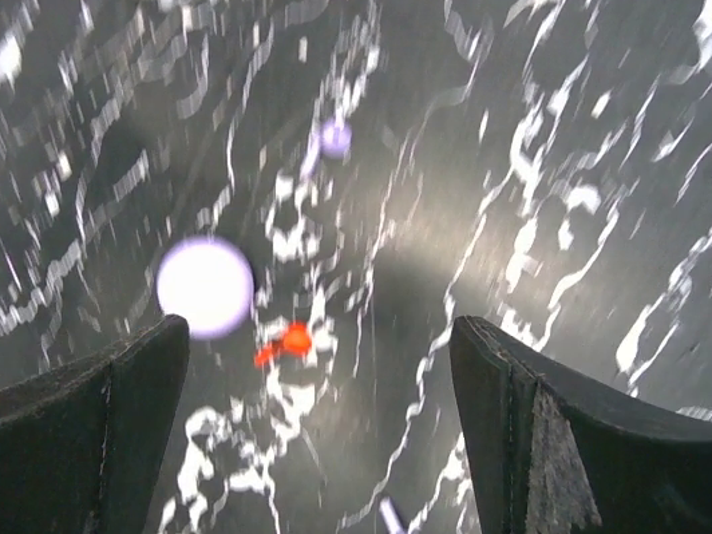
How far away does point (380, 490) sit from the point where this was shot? 0.277 metres
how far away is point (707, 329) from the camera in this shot 0.264 metres
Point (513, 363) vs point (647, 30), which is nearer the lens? Point (513, 363)
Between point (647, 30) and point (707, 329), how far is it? 0.154 metres
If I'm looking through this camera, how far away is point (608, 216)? 0.267 metres
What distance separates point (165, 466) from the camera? 0.286 metres
